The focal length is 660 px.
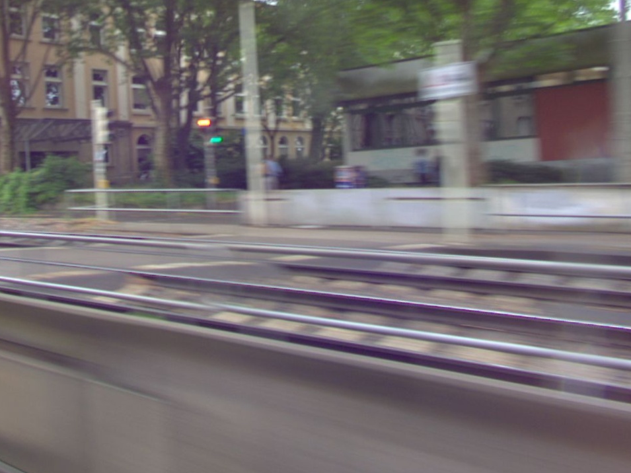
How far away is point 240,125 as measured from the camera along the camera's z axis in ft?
182

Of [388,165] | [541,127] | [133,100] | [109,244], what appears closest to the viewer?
[109,244]

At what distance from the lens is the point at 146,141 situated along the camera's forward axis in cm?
4640

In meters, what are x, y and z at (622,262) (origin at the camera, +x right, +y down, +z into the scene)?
(4.07, 0.30, 10.07)

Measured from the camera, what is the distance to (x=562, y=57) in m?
22.5

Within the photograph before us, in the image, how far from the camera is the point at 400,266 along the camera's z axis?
1069cm

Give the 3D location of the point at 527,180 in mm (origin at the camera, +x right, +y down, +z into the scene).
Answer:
(6716, -1824, 23184)

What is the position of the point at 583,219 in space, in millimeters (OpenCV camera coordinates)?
(4319, -314, 12077)

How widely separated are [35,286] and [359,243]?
907 cm

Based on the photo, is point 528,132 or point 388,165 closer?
point 528,132

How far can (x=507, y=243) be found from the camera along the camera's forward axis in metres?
12.8

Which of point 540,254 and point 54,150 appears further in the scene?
point 54,150

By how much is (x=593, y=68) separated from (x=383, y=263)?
15.9m

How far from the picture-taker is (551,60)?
75.2 ft

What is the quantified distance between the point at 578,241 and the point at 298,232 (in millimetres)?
5239

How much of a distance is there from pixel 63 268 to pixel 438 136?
97.6 feet

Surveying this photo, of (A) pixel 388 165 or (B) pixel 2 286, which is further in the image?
(A) pixel 388 165

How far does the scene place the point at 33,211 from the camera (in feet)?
79.6

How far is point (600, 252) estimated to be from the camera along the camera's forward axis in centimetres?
1138

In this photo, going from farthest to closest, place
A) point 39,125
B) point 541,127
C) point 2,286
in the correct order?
1. point 39,125
2. point 541,127
3. point 2,286

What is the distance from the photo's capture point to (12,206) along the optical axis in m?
24.5

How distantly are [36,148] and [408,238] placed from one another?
27.8 metres

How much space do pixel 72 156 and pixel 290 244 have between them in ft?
102
